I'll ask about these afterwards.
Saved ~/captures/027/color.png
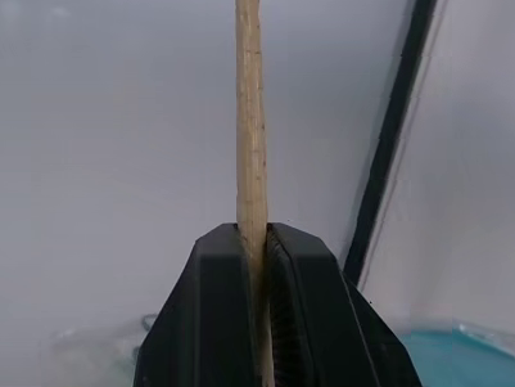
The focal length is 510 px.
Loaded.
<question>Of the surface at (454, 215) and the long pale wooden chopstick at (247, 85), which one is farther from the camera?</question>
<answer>surface at (454, 215)</answer>
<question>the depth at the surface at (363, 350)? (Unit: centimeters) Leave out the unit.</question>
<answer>6.6</answer>
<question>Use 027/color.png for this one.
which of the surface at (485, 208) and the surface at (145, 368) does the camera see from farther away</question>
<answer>surface at (485, 208)</answer>
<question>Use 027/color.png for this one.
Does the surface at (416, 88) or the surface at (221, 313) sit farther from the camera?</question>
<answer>surface at (416, 88)</answer>
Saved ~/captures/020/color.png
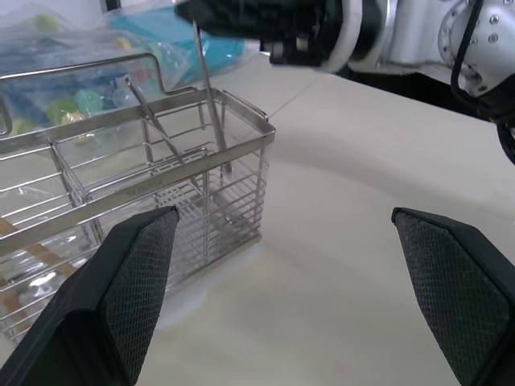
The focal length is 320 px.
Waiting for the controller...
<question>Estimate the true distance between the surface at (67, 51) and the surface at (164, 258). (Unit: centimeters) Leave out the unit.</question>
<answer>52.6</answer>
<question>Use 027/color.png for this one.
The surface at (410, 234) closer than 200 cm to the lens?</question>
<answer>Yes</answer>
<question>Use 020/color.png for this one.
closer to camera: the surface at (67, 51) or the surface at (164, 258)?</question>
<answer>surface at (164, 258)</answer>
